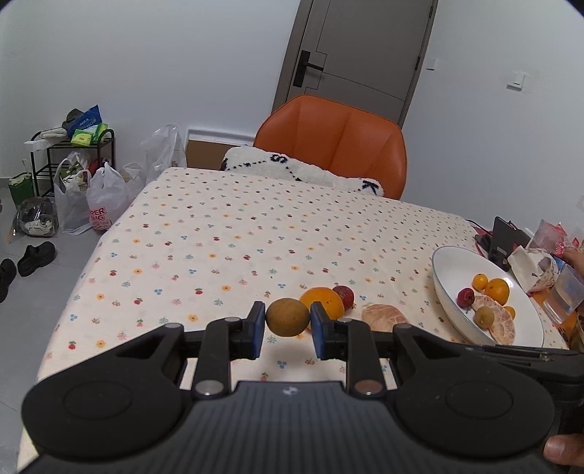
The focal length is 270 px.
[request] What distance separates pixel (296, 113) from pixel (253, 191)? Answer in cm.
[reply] approx. 50.2 cm
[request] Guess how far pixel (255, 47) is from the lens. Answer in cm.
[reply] approx. 128.8 cm
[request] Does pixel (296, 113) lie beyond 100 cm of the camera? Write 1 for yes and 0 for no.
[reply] 0
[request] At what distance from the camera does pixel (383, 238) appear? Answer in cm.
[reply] approx. 41.0 cm
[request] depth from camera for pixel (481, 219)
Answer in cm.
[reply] approx. 103.0 cm
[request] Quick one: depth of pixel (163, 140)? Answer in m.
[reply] approx. 1.301 m
